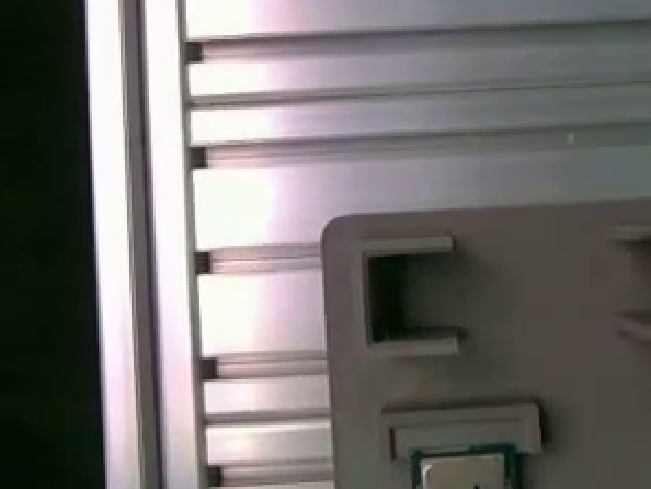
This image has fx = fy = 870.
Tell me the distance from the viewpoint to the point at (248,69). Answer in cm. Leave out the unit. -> 33.5
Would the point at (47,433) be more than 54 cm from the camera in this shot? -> yes
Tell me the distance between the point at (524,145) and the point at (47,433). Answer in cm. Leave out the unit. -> 106.3
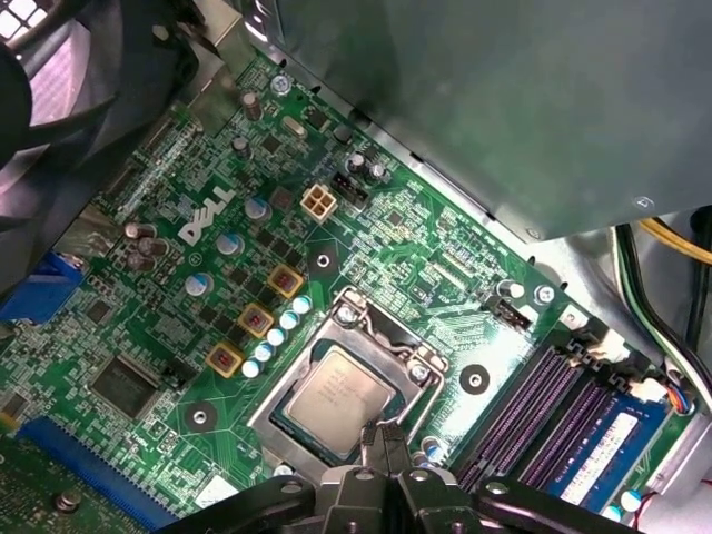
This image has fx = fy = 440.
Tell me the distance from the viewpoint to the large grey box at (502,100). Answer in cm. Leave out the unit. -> 11.3
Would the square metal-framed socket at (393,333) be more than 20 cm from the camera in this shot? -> no
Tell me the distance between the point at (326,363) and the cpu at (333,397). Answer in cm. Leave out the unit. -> 1.3
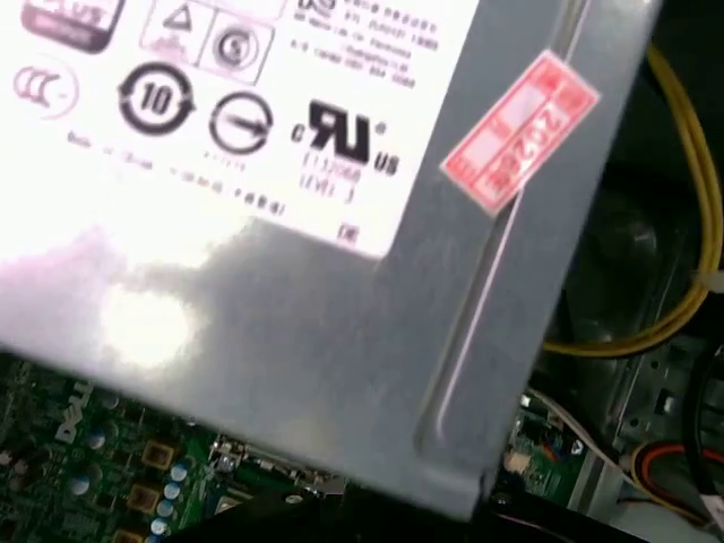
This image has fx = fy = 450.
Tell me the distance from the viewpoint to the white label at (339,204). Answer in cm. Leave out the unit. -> 4.1
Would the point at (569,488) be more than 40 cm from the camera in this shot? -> no
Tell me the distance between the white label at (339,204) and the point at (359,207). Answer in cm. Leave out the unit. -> 0.2
